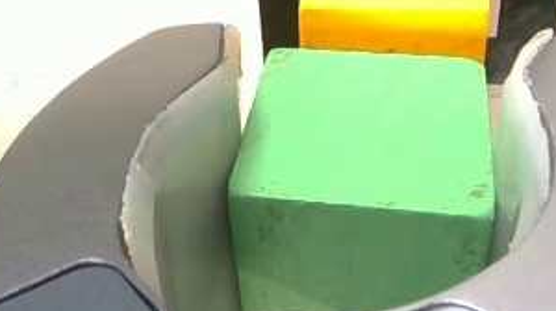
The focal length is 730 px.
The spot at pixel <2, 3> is 0.0 centimeters above the table.
